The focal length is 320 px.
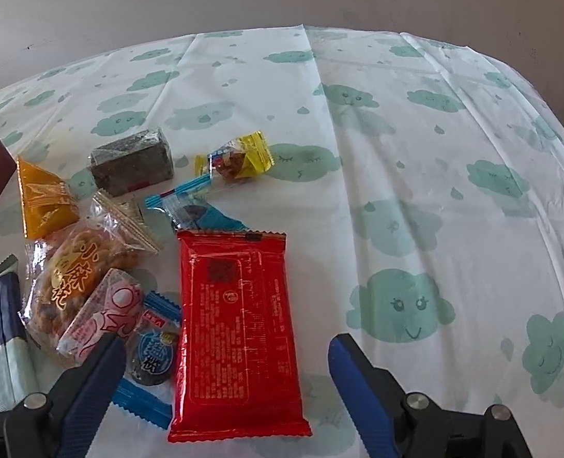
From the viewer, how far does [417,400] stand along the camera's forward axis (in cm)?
7.5

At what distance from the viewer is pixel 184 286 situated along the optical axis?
14.7cm

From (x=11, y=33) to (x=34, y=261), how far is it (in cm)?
154.5

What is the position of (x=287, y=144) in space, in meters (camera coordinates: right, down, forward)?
(0.006, -0.068, 0.252)

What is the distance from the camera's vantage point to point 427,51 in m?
0.402

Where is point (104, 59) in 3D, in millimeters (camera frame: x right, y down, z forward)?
(-299, -313, 443)

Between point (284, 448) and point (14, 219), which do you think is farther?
point (14, 219)

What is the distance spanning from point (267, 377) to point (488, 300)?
0.475 feet

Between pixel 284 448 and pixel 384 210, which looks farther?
pixel 384 210

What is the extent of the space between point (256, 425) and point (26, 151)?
0.384m

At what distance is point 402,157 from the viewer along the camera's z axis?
9.54 inches

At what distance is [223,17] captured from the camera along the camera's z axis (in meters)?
0.957

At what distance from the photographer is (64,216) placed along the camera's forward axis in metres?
0.190

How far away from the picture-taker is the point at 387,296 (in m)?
0.171

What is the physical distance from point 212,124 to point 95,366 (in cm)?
24.0

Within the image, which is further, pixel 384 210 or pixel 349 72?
pixel 349 72

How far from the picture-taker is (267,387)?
0.125m

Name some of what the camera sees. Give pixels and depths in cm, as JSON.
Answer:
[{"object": "red pack", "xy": [240, 336], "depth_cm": 13.6}]
